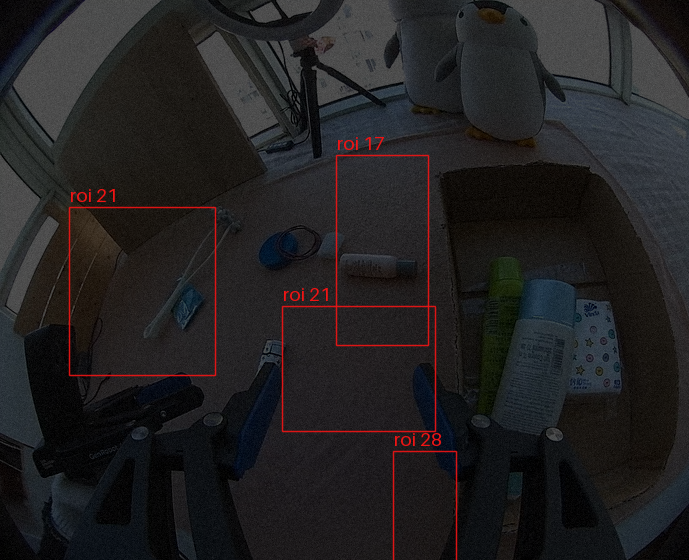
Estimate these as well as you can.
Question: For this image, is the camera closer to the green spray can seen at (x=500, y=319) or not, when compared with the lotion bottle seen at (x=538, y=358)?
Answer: no

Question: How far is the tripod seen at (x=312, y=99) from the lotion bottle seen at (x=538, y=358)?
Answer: Straight line: 452mm.

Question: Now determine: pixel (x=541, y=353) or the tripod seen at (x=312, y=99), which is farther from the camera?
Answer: That would be the tripod seen at (x=312, y=99).

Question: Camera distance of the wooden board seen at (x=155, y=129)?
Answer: Depth: 341mm.

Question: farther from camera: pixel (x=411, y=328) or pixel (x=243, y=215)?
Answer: Pixel (x=243, y=215) is the farther one.

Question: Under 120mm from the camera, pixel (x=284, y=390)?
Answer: no

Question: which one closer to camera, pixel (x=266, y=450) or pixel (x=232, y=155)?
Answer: I'd say pixel (x=266, y=450).

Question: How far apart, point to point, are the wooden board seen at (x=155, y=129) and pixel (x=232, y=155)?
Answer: Around 189mm, point to point.

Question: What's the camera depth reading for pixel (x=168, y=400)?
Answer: It's roughly 161mm from the lens.

